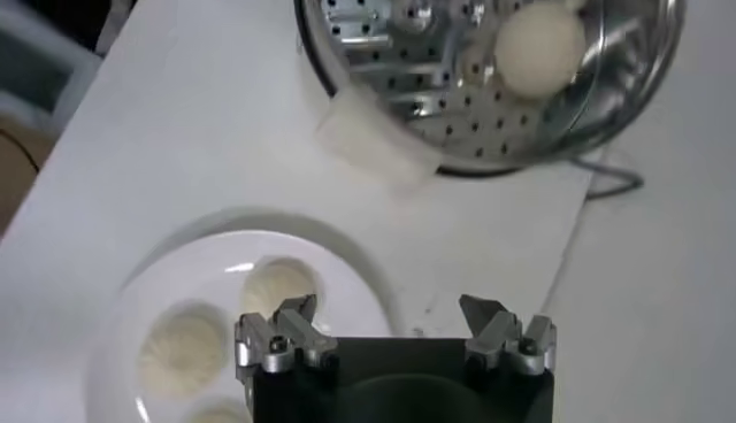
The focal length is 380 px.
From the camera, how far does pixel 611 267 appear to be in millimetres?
518

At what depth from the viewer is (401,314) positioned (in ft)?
1.50

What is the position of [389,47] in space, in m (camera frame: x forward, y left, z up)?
(0.307, -0.014, 0.136)

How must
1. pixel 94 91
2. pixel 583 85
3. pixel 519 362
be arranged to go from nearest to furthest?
pixel 519 362 < pixel 583 85 < pixel 94 91

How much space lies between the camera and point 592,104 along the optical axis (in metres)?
0.33

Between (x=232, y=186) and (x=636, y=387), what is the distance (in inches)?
23.31

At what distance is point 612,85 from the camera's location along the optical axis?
0.32 metres

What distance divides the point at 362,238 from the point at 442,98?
19.4 centimetres

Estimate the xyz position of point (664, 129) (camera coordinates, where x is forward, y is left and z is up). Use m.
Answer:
(0.542, -0.419, 0.124)

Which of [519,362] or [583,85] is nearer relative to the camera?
[519,362]

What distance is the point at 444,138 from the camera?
315 mm

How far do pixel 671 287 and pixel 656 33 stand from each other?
1.310ft

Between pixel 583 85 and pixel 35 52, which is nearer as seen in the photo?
pixel 583 85

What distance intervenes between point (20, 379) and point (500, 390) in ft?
1.53

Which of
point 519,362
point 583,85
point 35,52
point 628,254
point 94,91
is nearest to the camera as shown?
point 519,362

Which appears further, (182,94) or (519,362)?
(182,94)

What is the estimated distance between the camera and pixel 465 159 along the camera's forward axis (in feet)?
0.87

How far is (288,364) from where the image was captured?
0.14 m

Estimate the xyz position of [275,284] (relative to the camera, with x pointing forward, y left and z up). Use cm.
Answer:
(41.6, 10.6, -7.5)

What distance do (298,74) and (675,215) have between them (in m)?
0.56

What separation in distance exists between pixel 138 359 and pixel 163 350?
0.03 m

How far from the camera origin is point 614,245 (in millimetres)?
519

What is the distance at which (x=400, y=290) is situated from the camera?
456 mm
